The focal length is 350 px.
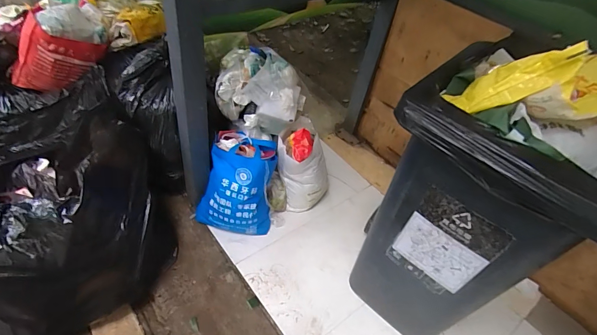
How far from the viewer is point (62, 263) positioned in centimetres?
96.6

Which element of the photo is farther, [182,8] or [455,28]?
[455,28]

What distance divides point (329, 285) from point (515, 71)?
3.318 feet

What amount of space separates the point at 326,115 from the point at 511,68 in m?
1.71

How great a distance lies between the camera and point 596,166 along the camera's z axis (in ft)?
2.45

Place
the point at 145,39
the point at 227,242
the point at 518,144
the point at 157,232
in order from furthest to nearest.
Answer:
the point at 145,39, the point at 227,242, the point at 157,232, the point at 518,144

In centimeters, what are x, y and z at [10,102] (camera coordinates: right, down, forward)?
(-165.1, -37.4, 193.1)

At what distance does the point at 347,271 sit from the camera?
1460 mm

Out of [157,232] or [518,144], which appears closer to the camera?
[518,144]

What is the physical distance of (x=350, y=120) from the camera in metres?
2.30

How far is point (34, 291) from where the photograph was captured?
39.28 inches

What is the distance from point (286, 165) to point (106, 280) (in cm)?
79.0

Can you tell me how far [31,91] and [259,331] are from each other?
5.946ft

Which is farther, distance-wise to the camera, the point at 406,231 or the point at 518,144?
the point at 406,231

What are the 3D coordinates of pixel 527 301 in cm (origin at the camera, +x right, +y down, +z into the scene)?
(96.7, 56.9, 152.6)

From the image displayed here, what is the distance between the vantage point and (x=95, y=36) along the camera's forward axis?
6.925ft

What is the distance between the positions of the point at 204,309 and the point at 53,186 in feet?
2.31

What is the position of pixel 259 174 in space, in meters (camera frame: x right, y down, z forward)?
(-0.153, 0.029, 1.357)

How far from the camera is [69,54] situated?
1867 millimetres

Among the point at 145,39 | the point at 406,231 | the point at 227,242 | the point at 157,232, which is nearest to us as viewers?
the point at 406,231

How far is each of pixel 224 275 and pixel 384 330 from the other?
0.64 m

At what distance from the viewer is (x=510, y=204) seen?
721 millimetres

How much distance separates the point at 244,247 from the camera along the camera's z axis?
1492 mm
